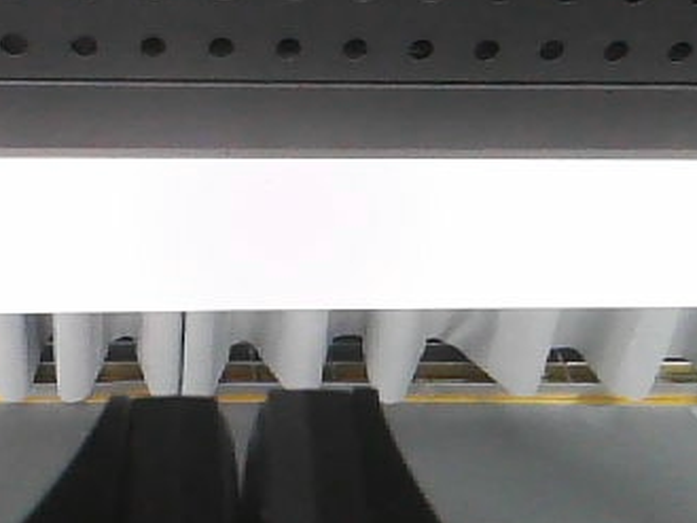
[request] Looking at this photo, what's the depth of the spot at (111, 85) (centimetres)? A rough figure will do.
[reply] 25 centimetres from the camera.
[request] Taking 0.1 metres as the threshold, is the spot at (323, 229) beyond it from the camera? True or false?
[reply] true
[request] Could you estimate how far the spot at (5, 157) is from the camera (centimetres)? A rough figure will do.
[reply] About 26 centimetres.
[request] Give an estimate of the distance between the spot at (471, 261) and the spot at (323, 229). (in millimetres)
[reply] Looks like 39 millimetres.
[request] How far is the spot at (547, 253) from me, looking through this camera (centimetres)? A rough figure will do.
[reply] Its depth is about 27 centimetres.
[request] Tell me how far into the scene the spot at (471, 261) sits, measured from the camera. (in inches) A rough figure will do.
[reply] About 11 inches from the camera.
